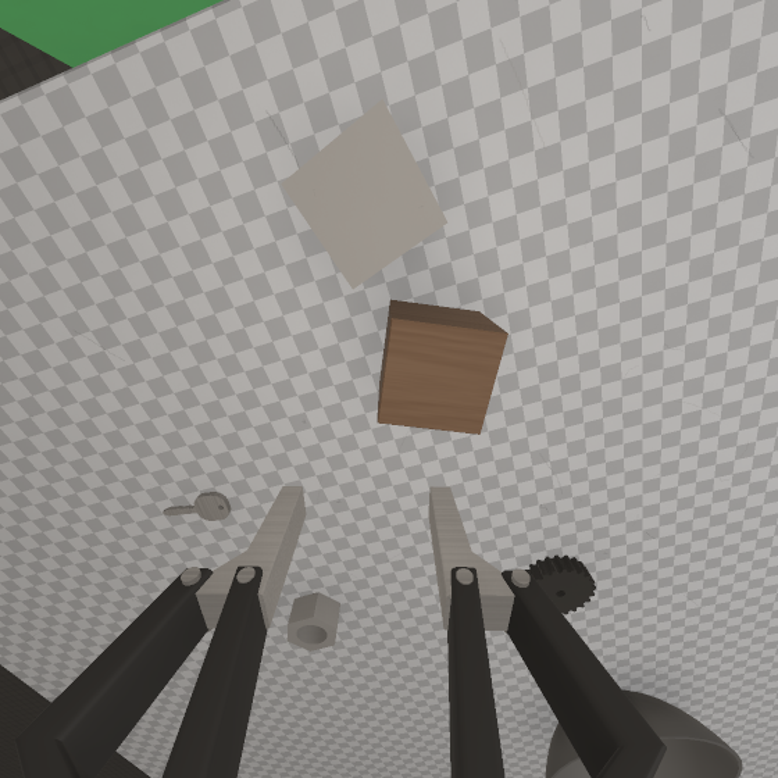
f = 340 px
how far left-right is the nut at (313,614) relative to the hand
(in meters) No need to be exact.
Left: 0.05 meters.
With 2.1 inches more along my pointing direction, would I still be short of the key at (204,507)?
Yes.
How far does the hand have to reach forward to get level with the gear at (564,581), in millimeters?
Approximately 73 millimeters.
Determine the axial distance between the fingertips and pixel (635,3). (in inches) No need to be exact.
Approximately 3 inches.
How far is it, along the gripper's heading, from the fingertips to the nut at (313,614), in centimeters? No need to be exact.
Approximately 7 centimeters.
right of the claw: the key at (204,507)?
No.
